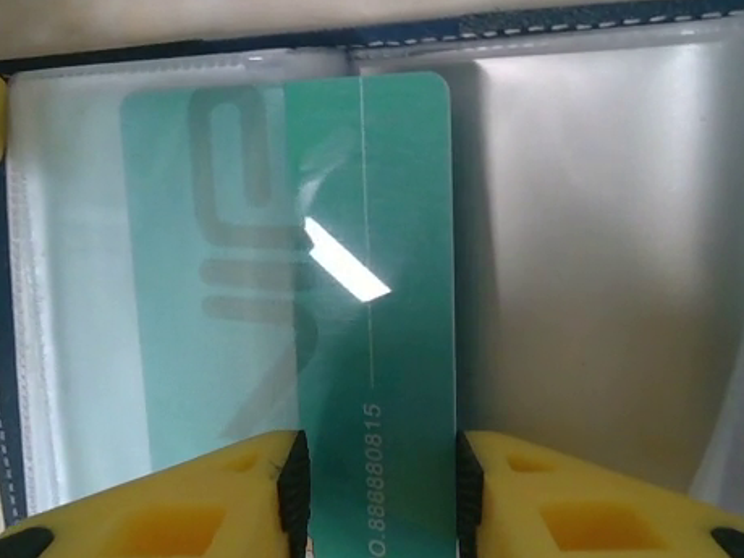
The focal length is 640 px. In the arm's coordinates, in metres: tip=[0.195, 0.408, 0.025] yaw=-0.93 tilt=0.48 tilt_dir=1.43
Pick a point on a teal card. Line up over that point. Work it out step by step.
Teal card: pixel (290, 206)
Where the gripper would land: (383, 461)
Gap right in the picture ≈ -0.016 m
Gap up in the picture ≈ 0.038 m
Picture right, in the arm's axes = (cos(yaw), sin(yaw)) = (cos(-0.93), sin(-0.93)) = (0.598, -0.802)
Picture up, in the arm's axes = (-sin(yaw), cos(yaw)) = (0.802, 0.598)
Move = gap right × picture right + gap up × picture up = -0.016 × (0.598, -0.802) + 0.038 × (0.802, 0.598) = (0.021, 0.036) m
Target = tip + move = (0.195, 0.408) + (0.021, 0.036) = (0.216, 0.444) m
Distance to move = √(0.021² + 0.036²) = 0.042 m
Lined up before the move (within 0.02 m)? 0.042 ≥ 0.02, so no
